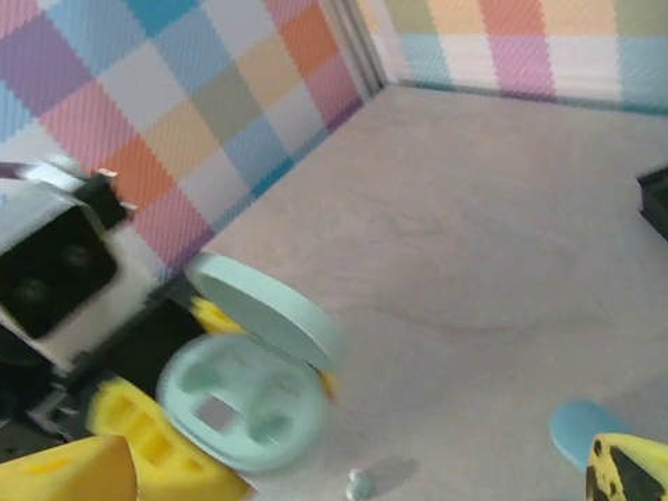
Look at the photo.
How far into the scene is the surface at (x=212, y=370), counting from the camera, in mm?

181 mm

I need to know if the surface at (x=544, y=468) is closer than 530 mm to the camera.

yes

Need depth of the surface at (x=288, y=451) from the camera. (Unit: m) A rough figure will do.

0.16 m

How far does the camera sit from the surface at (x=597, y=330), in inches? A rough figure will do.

17 in

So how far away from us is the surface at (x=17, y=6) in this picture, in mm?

627 mm

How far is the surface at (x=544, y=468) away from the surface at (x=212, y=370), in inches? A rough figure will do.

12 in

